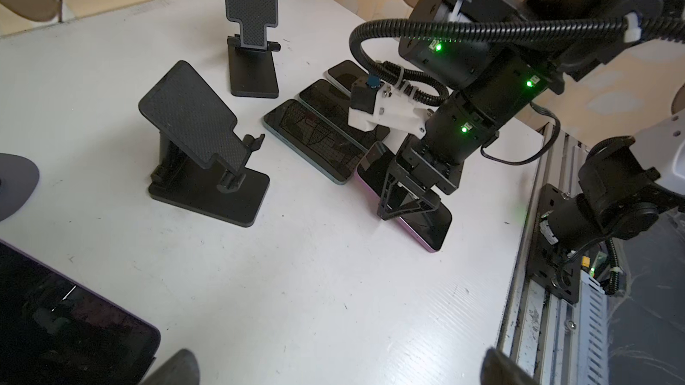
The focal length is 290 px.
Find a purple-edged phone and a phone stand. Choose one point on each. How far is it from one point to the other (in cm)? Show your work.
Purple-edged phone: at (42, 353), depth ≈ 15.7 cm
Phone stand: at (221, 189), depth ≈ 27.2 cm
Offset across the image ≈ 10.2 cm
Depth offset = 27.2 - 15.7 = 11.5 cm
Total distance = sqrt(offset across the image^2 + depth offset^2) = sqrt(10.2^2 + 11.5^2) = 15.4 cm
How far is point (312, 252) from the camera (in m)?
0.324
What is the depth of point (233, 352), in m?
0.254
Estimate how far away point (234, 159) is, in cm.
28.1
